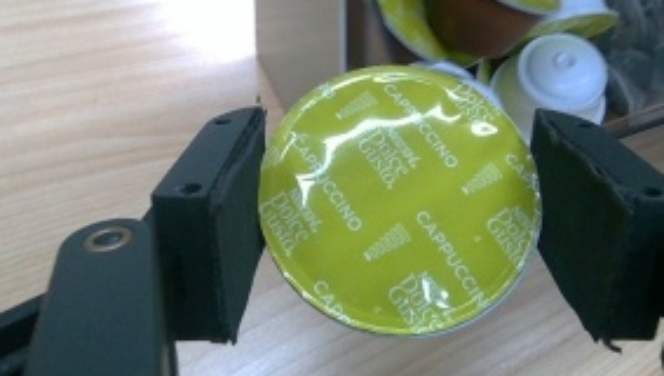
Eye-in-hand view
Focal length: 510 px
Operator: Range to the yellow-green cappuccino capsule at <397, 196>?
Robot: 8.6 centimeters
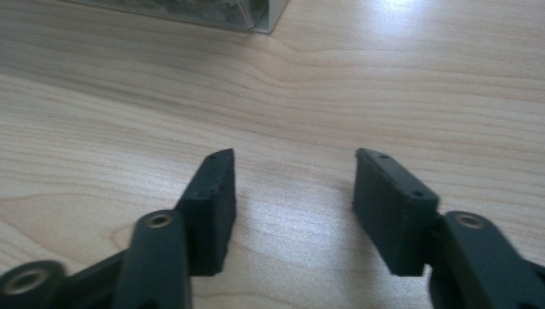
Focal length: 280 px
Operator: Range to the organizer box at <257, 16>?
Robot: 15.7 centimeters
